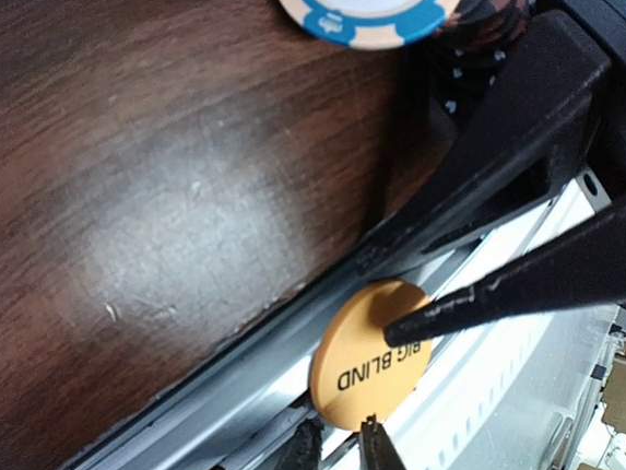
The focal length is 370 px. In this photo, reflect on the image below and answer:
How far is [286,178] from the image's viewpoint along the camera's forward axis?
77 mm

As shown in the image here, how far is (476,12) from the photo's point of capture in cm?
6.8

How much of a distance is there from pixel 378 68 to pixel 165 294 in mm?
73

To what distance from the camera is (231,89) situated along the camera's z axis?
0.066 meters

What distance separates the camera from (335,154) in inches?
3.29

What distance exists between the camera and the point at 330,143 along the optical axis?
82 millimetres

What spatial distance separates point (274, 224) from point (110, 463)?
0.069m

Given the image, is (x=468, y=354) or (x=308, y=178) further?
(x=468, y=354)

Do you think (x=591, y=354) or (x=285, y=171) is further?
(x=591, y=354)

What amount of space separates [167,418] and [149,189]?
5.3cm

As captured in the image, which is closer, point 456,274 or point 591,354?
point 456,274

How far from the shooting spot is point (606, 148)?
8.0 cm

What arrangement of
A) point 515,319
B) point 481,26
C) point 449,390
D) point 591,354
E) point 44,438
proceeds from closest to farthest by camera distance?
point 44,438, point 481,26, point 449,390, point 515,319, point 591,354

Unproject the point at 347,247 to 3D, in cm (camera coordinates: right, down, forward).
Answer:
(0.9, 0.3, 9.1)

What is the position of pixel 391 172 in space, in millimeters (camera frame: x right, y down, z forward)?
(21, -17, 95)

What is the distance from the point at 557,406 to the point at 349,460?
403 millimetres

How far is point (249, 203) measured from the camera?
0.239ft

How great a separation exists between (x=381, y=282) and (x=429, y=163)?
0.126 feet

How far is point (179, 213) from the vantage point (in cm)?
6.5

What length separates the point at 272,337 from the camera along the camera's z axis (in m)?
0.090

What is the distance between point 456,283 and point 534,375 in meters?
0.159

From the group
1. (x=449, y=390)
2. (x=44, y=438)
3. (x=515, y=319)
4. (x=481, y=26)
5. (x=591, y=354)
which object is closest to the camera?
(x=44, y=438)

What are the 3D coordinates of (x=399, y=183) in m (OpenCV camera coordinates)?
(0.023, -0.014, 0.098)
